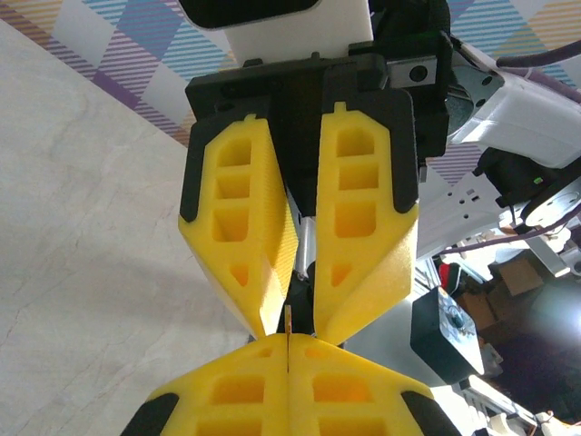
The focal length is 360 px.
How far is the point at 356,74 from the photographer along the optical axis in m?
0.11

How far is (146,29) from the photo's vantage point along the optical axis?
24.28 inches

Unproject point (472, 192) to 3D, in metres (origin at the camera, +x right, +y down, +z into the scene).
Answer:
(0.210, -0.030, 0.397)

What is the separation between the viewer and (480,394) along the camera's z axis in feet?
2.42

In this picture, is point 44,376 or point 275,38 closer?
point 275,38

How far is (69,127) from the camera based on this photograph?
507 millimetres

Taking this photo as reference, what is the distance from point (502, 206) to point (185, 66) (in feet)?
1.85

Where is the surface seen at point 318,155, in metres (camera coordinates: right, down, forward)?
(0.013, -0.025, 0.139)

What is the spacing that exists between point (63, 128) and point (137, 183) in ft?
0.41

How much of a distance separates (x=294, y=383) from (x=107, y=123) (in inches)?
23.78

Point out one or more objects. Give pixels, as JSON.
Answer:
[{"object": "key", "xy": [288, 320]}]

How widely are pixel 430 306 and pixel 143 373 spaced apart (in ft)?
2.01

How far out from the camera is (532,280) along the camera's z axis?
93.36 inches

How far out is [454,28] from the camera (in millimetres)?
572

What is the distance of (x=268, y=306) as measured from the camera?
93 mm

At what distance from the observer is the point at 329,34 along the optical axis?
0.12 meters

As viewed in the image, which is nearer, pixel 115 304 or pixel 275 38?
pixel 275 38

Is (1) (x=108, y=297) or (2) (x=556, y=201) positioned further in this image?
(1) (x=108, y=297)
